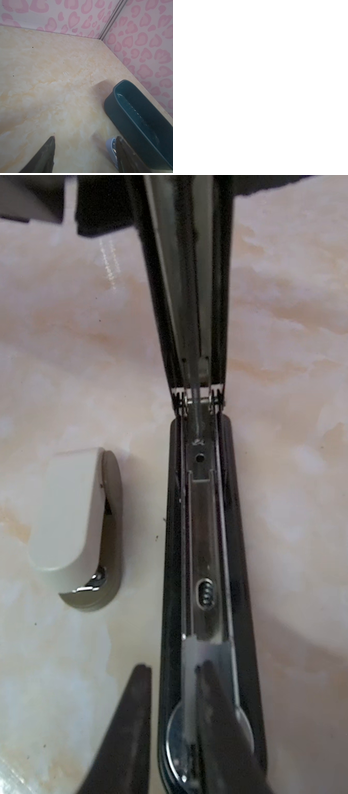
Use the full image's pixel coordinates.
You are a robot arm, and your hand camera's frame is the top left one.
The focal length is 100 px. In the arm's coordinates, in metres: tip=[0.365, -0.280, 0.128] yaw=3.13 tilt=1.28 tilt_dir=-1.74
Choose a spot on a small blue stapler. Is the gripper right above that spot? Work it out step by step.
Small blue stapler: at (110, 143)
Going straight down, the gripper lands at: (51, 162)
Error right in the image ≈ 0.104 m
Error up in the image ≈ 0.030 m
Image right, in the arm's axes = (cos(yaw), sin(yaw)) = (cos(3.13), sin(3.13)) = (-1.000, 0.012)
Image up, in the arm's axes = (-sin(yaw), cos(yaw)) = (-0.012, -1.000)
Move = error right × image right + error up × image up = 0.104 × (-1.000, 0.012) + 0.030 × (-0.012, -1.000) = (-0.104, -0.029) m
Goal = tip + move = (0.365, -0.280) + (-0.104, -0.029) = (0.261, -0.309) m
Distance to move = √((-0.104)² + (-0.029)²) = 0.108 m
Lined up (within 0.02 m)? 0.108 ≥ 0.02, so no
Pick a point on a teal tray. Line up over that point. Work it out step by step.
Teal tray: at (114, 105)
Going straight down, the gripper lands at: (51, 162)
Error right in the image ≈ 0.131 m
Error up in the image ≈ 0.121 m
Image right, in the arm's axes = (cos(yaw), sin(yaw)) = (cos(3.13), sin(3.13)) = (-1.000, 0.012)
Image up, in the arm's axes = (-sin(yaw), cos(yaw)) = (-0.012, -1.000)
Move = error right × image right + error up × image up = 0.131 × (-1.000, 0.012) + 0.121 × (-0.012, -1.000) = (-0.132, -0.119) m
Goal = tip + move = (0.365, -0.280) + (-0.132, -0.119) = (0.233, -0.399) m
Distance to move = √((-0.132)² + (-0.119)²) = 0.178 m
Lined up before the move (within 0.02 m)? 0.178 ≥ 0.02, so no
